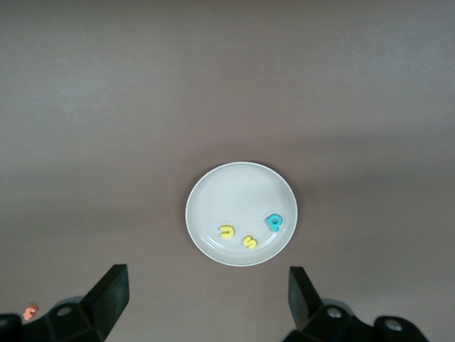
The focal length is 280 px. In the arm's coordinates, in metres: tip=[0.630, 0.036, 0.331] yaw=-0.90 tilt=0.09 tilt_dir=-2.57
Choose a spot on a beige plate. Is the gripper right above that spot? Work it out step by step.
Beige plate: at (235, 189)
Spot straight below the gripper: (222, 169)
Error right in the picture ≈ 0.022 m
Error up in the picture ≈ -0.041 m
Picture right, in the arm's axes = (cos(yaw), sin(yaw)) = (cos(-0.90), sin(-0.90)) = (0.622, -0.783)
Picture up, in the arm's axes = (-sin(yaw), cos(yaw)) = (0.783, 0.622)
Move = error right × picture right + error up × picture up = 0.022 × (0.622, -0.783) + (-0.041) × (0.783, 0.622) = (-0.018, -0.043) m
Target = tip + move = (0.630, 0.036) + (-0.018, -0.043) = (0.612, -0.007) m
Length of the move = √((-0.018)² + (-0.043)²) = 0.047 m
Lined up (within 0.02 m)? 0.047 ≥ 0.02, so no
